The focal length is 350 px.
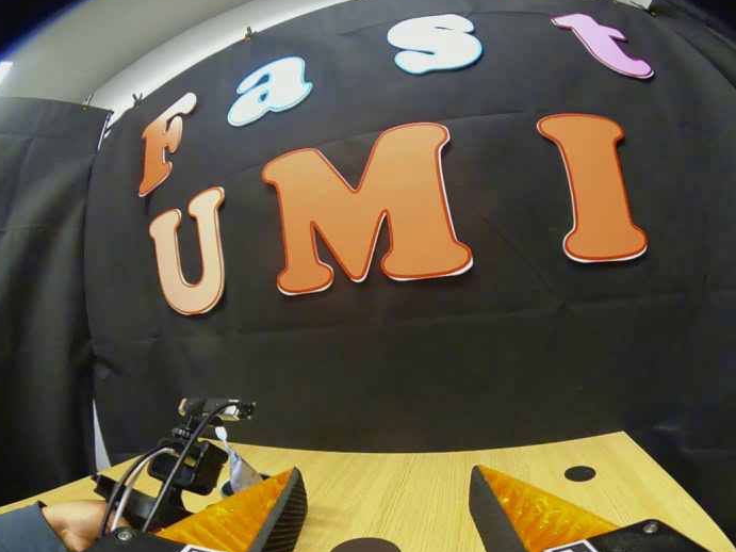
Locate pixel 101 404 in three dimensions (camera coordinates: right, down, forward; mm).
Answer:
(-857, 408, 755)

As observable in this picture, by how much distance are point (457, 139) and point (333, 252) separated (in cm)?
31.9

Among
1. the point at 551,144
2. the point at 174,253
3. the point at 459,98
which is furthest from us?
the point at 174,253

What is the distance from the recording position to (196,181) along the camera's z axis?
2.430 ft

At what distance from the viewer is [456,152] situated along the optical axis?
540 millimetres

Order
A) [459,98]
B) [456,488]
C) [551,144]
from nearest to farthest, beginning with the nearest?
1. [456,488]
2. [551,144]
3. [459,98]

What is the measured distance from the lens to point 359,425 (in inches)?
23.96

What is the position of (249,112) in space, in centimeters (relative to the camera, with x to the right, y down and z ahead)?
(-28.2, -45.8, 69.9)

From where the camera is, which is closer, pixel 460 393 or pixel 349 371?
pixel 460 393

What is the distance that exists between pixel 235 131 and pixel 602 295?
852 mm

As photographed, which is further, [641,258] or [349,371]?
[349,371]

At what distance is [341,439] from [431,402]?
0.220 m

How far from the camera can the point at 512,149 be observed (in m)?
0.509

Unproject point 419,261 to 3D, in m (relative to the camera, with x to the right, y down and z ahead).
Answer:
(0.084, -0.028, 0.558)

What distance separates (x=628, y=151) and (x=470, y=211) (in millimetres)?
342

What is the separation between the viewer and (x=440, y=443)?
558 millimetres

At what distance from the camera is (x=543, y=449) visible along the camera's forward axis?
47.5 cm

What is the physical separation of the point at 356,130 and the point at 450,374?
0.541 m

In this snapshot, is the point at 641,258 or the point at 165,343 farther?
the point at 165,343

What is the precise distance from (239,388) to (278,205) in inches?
18.28

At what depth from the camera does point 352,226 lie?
1.951 feet

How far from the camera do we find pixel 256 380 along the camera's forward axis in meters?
0.683

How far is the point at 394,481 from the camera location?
466 millimetres
